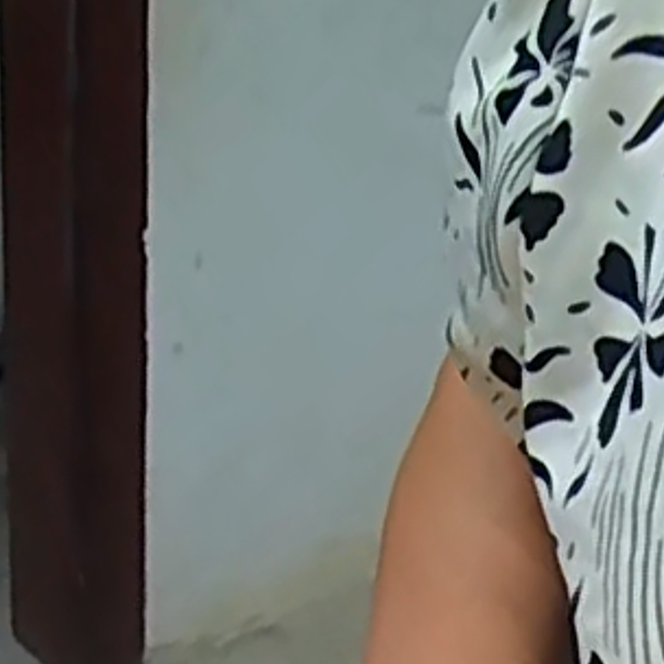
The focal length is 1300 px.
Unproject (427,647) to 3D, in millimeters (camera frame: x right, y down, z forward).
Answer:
(22, 73, 303)

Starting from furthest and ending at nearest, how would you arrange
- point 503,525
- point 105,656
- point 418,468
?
point 105,656, point 418,468, point 503,525

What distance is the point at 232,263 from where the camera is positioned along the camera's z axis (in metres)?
1.586

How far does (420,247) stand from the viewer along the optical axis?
1.867 metres

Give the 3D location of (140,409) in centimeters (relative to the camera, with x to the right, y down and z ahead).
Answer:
(-22.7, 9.2, 157.1)

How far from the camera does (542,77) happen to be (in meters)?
0.265

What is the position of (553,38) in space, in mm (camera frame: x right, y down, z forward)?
(46, -61, 266)

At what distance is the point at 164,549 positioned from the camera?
67.55 inches

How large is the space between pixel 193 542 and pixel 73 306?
1.527 feet

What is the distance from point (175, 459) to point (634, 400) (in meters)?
1.452

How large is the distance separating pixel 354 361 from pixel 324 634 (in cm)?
39.0

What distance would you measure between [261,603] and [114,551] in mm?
263

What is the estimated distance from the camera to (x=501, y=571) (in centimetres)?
32.0

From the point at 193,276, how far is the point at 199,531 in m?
0.400

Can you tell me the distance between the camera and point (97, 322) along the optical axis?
1440 millimetres

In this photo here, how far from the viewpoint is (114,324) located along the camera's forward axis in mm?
1452

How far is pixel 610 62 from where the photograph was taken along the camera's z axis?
257 mm

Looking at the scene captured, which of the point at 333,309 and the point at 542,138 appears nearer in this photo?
the point at 542,138

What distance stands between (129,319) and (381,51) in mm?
442

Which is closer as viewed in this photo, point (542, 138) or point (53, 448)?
point (542, 138)

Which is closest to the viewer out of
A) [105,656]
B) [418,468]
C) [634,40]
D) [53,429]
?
[634,40]

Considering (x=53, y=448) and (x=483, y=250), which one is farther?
(x=53, y=448)

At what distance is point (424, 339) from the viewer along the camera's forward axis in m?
1.988
